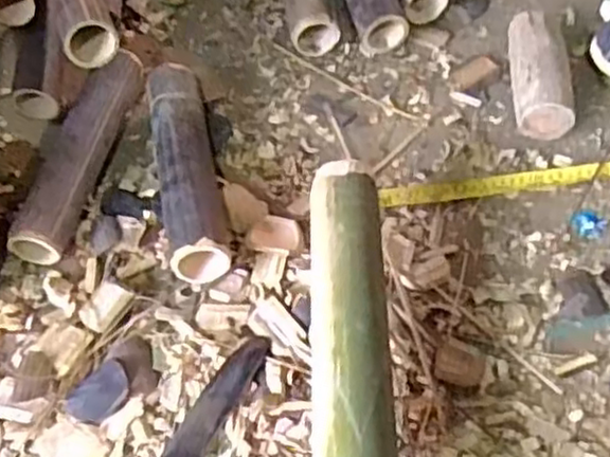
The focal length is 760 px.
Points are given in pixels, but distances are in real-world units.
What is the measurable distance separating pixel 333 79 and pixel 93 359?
421mm

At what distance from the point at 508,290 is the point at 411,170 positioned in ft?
0.552

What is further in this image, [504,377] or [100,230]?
[100,230]

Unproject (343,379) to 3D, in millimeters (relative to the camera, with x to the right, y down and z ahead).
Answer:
(28, 111, 557)

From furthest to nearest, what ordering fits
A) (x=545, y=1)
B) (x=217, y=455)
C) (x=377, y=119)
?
(x=545, y=1) → (x=377, y=119) → (x=217, y=455)

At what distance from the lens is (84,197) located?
775mm

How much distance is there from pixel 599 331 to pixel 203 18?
0.600m

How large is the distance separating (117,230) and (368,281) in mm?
285

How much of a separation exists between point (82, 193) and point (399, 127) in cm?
35.0

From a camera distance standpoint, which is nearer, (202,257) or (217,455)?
(217,455)

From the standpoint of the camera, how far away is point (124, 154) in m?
0.833

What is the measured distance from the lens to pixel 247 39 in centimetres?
93.0

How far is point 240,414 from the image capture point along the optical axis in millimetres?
648

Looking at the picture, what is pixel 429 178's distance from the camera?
0.804 meters

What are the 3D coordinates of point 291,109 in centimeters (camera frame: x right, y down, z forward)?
(-1.5, -13.5, 86.0)

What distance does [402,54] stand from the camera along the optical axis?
90.9cm

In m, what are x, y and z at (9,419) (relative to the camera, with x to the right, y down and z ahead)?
(-0.259, 0.168, 0.655)

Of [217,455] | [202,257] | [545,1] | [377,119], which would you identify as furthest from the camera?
[545,1]

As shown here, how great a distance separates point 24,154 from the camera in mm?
841

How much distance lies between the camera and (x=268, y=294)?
28.40 inches

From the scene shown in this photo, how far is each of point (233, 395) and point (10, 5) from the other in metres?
0.434

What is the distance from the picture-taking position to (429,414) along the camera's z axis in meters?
0.647
